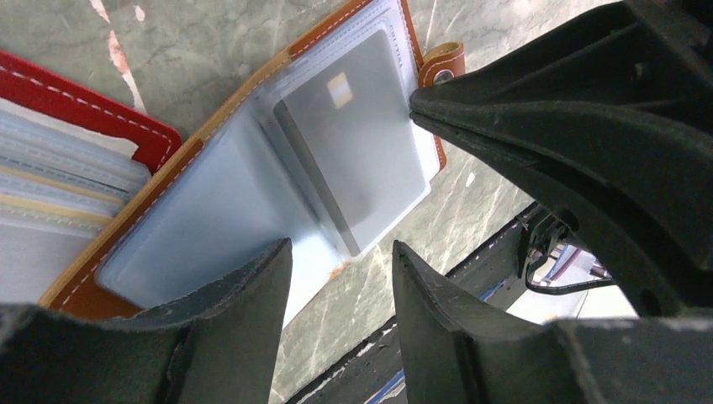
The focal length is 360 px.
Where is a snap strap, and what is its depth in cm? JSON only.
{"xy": [443, 63], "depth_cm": 16.0}
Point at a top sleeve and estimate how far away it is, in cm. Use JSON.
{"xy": [210, 210], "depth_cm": 10.7}
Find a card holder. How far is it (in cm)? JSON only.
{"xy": [79, 296], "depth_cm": 8.3}
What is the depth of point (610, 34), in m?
0.121
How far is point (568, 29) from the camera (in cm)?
12.6
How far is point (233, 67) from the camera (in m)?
0.115
